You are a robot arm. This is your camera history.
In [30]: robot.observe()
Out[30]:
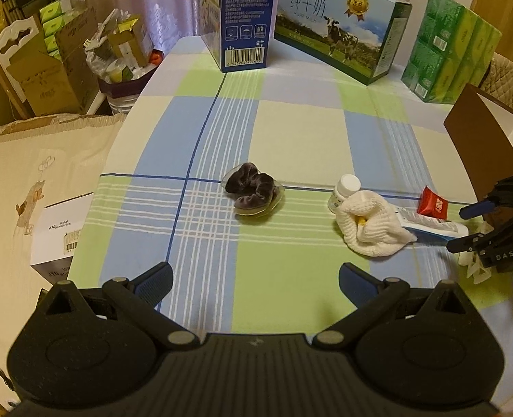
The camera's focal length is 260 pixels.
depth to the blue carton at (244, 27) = 14.4 in.
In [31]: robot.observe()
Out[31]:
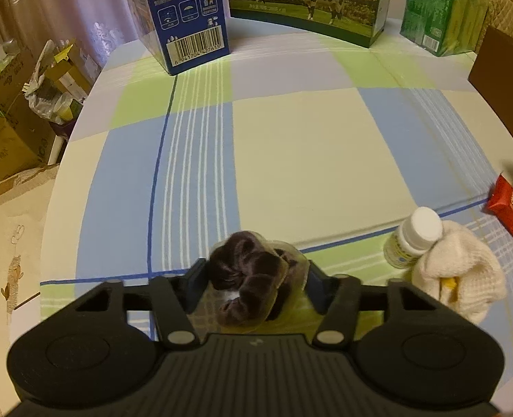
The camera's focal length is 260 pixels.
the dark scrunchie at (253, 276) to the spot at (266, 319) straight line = 1.2 in.
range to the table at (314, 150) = 8.6 in.
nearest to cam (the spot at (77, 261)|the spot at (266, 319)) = The spot at (266, 319).
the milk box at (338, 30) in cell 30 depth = 16.3 in.
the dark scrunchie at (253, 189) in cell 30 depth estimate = 10.6 in.
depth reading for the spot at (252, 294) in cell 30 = 9.6 in.
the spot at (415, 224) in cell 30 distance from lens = 10.1 in.
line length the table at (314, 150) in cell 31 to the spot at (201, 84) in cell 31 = 6.5 in.
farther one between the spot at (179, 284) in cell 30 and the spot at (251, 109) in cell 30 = The spot at (251, 109) in cell 30.
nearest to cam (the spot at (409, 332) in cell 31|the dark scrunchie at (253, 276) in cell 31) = The spot at (409, 332) in cell 31.
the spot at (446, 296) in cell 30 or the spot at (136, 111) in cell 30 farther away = The spot at (136, 111) in cell 30.
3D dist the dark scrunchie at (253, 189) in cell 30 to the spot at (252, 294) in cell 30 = 4.2 in.
